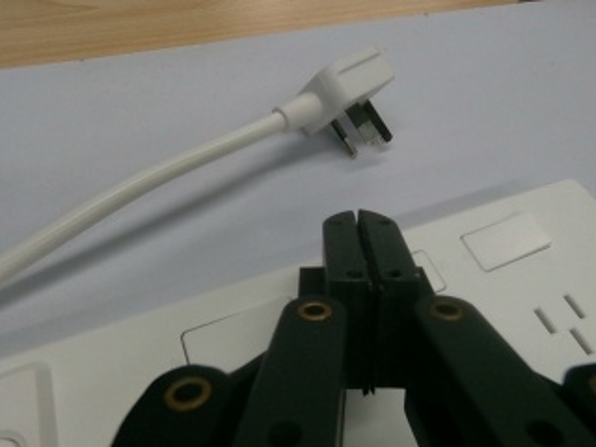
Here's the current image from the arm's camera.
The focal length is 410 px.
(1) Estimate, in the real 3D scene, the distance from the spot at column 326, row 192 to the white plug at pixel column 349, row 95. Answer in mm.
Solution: about 38 mm
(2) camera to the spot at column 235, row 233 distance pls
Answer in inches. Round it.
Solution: about 6 in
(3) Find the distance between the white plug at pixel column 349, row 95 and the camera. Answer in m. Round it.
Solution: about 0.15 m
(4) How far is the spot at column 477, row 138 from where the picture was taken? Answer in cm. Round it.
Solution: about 19 cm
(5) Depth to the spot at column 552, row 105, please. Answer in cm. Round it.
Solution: about 22 cm
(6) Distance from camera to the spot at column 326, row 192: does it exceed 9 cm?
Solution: yes
